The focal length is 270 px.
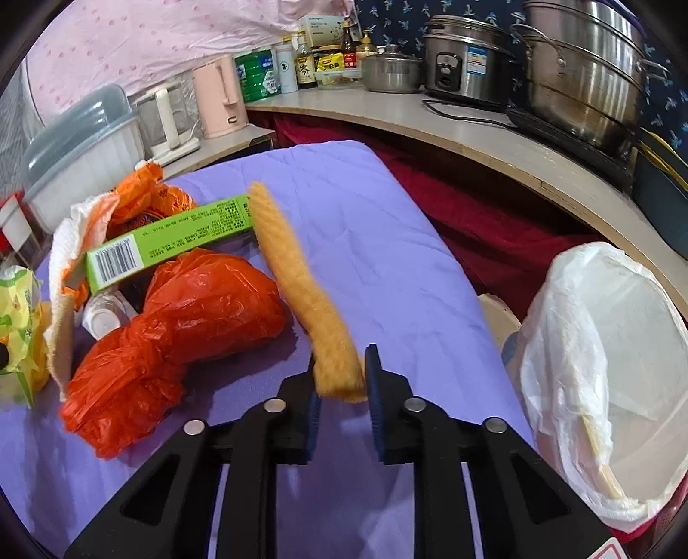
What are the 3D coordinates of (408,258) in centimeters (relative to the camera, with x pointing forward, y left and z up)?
(20.6, -4.9, 2.4)

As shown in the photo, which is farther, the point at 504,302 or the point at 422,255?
the point at 504,302

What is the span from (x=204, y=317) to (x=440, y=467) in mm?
108

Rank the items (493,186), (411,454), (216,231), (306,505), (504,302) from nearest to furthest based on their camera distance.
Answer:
(411,454)
(306,505)
(216,231)
(493,186)
(504,302)

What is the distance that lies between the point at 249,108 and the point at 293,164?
0.569 metres

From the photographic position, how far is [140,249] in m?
0.129

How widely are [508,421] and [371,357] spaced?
0.098 metres

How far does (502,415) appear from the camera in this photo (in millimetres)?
124

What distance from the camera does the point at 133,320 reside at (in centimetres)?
10.4

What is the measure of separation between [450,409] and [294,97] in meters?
0.819

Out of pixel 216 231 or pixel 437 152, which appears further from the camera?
pixel 437 152

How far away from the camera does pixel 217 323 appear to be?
0.111 meters

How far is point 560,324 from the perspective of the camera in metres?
0.120

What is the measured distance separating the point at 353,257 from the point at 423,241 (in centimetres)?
6.3

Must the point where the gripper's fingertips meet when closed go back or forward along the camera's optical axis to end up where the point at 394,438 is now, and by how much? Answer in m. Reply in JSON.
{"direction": "back", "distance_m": 0.061}

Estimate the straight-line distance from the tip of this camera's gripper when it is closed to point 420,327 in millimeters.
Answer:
61

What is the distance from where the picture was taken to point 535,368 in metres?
0.129

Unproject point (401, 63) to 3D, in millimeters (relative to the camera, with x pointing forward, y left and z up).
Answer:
(510, -147, 602)

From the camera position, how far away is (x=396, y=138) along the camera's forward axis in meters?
0.440

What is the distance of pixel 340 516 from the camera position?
0.094 metres

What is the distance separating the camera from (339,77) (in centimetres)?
61.9

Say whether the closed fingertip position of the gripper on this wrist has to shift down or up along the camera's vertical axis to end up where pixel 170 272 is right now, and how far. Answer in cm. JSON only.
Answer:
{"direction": "up", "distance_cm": 4.6}

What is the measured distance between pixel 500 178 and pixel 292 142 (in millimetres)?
505

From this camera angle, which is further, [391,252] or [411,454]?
[391,252]

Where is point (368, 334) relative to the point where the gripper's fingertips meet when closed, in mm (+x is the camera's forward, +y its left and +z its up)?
(35, -13, 8)

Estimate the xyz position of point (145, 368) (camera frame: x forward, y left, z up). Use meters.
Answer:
(0.092, 0.091, -0.036)

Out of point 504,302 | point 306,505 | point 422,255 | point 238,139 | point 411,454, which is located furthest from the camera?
point 238,139
